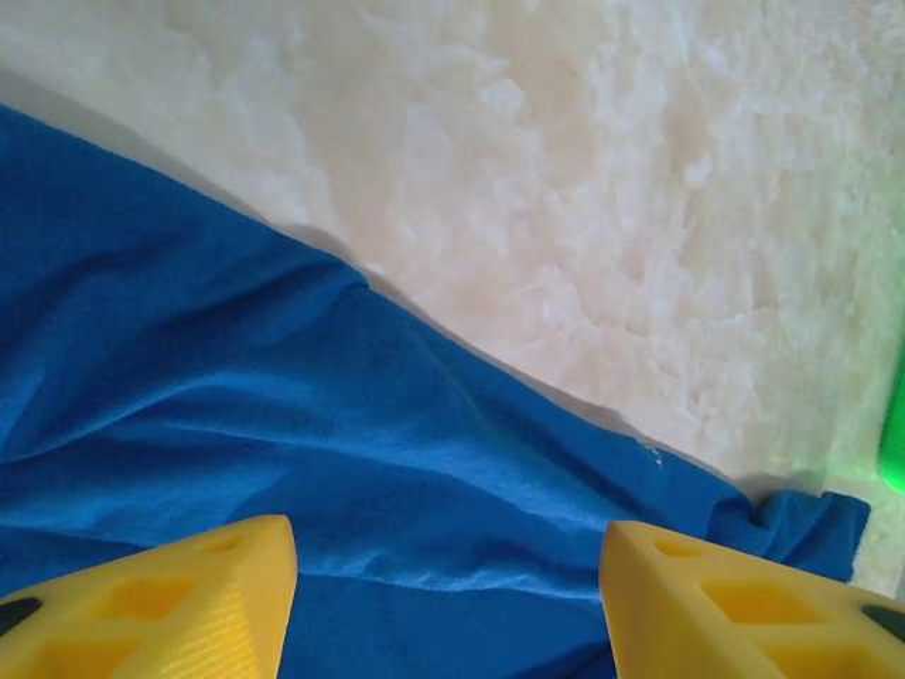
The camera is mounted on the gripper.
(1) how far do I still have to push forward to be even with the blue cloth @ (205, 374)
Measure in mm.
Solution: 58 mm
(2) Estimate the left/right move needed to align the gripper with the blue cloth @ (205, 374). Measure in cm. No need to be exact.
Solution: 6 cm to the left
